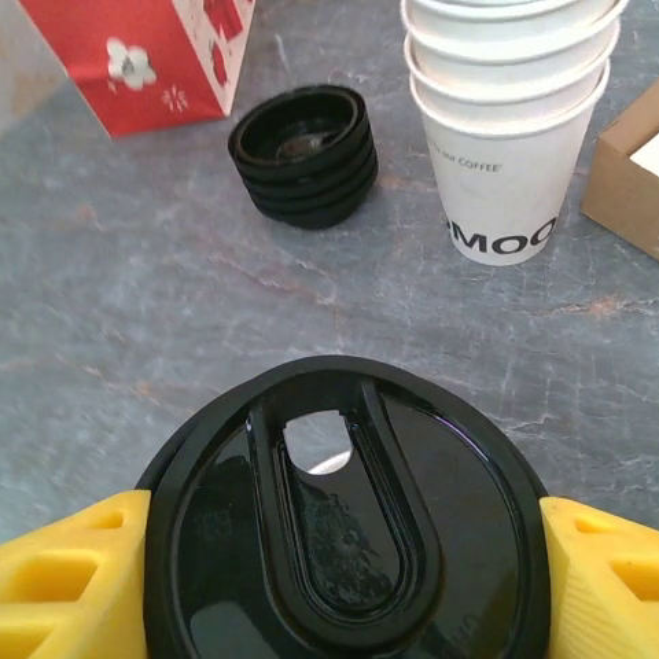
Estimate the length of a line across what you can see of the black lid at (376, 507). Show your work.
Actual size: about 6.3 cm
Opposite edges: (151, 507), (537, 507)
Size in the image = 537 - 151 = 386 px
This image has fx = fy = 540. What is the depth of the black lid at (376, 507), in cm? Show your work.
Depth = focal length * actual size / size in the image = 540 * 6.3 / 386 = 8.8 cm
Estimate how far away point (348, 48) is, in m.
0.463
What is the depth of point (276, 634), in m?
0.080
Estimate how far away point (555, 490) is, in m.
0.248
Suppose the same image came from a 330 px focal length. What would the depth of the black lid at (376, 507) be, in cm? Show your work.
Depth = focal length * actual size / size in the image = 330 * 6.3 / 386 = 5.4 cm
